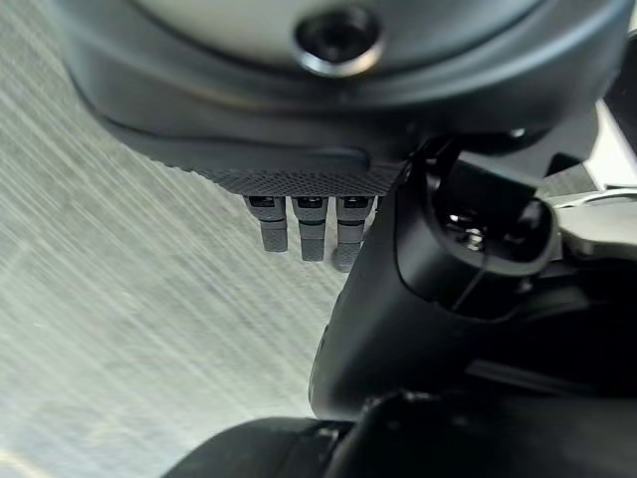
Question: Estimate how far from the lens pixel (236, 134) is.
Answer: Around 63 mm.

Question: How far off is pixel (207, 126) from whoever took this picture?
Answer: Around 62 mm.

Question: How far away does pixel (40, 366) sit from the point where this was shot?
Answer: Around 619 mm.

